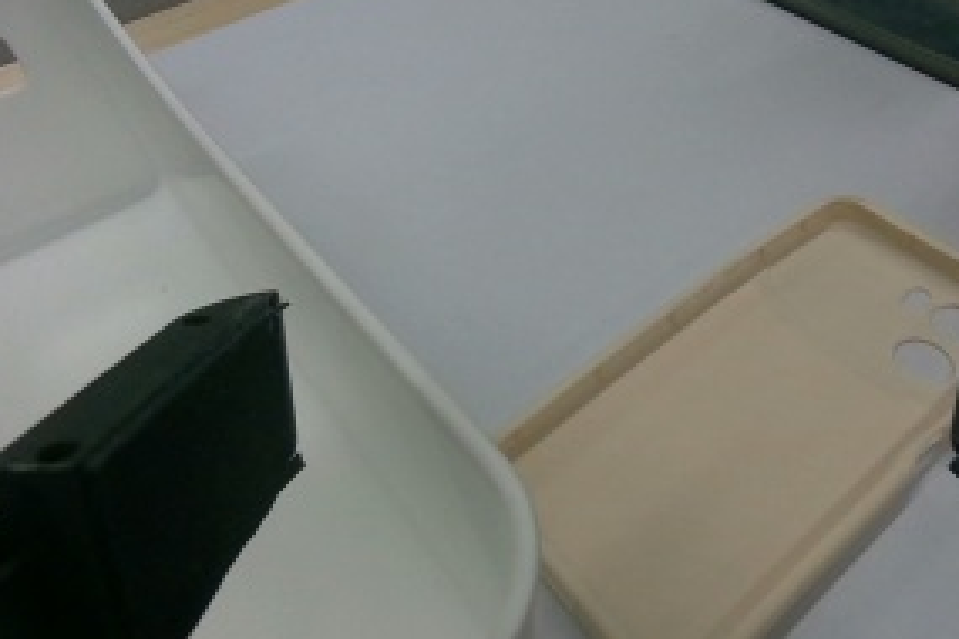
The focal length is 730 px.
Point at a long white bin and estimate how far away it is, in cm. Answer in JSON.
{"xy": [62, 220], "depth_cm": 28.4}
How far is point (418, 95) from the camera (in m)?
0.343
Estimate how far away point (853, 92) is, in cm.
33.3
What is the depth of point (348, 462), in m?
0.209
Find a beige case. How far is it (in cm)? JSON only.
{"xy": [721, 459], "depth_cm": 20.4}
